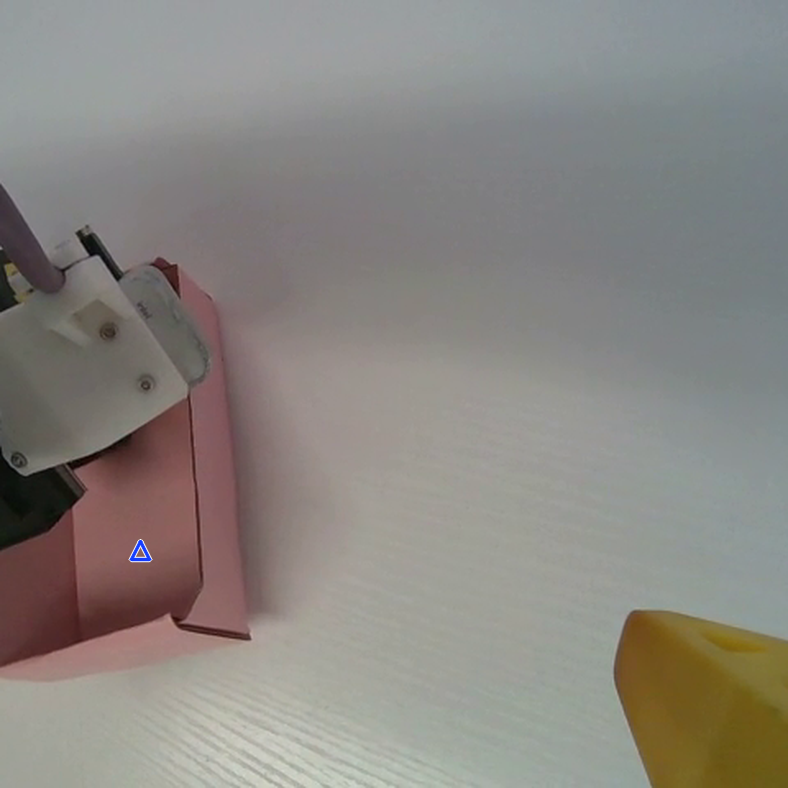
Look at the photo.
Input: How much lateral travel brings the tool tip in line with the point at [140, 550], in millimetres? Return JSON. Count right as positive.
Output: {"right_mm": -72}
